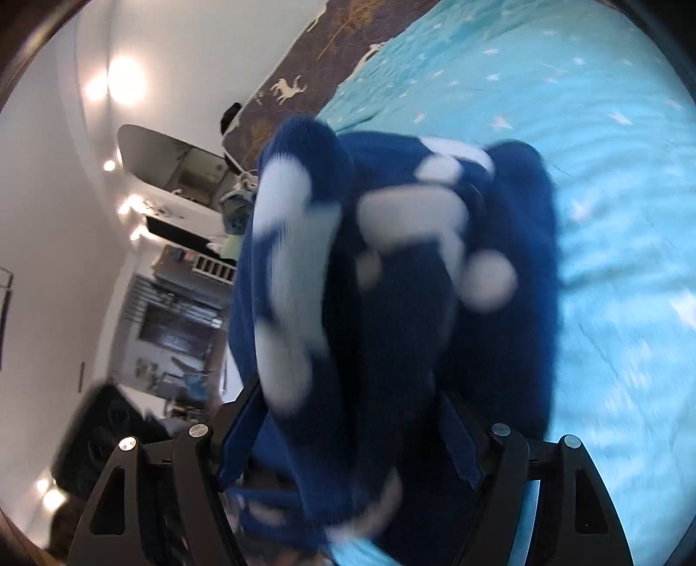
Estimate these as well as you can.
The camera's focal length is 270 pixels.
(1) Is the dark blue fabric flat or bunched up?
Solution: Bunched up and folded
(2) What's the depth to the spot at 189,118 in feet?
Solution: 4.2 feet
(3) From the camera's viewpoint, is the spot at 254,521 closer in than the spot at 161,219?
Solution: yes
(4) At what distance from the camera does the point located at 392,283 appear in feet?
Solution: 0.4 feet
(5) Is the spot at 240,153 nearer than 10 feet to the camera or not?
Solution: yes
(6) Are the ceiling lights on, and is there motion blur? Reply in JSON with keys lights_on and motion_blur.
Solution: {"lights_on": true, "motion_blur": true}
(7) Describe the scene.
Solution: A black two-fingered gripper is at a dark blue fabric with pale patches, above a light blue sheet with white stars. Behind it is a patterned brown fabric with white animal shapes. The room has pale walls and several bright ceiling lights, and the view is strongly tilted.
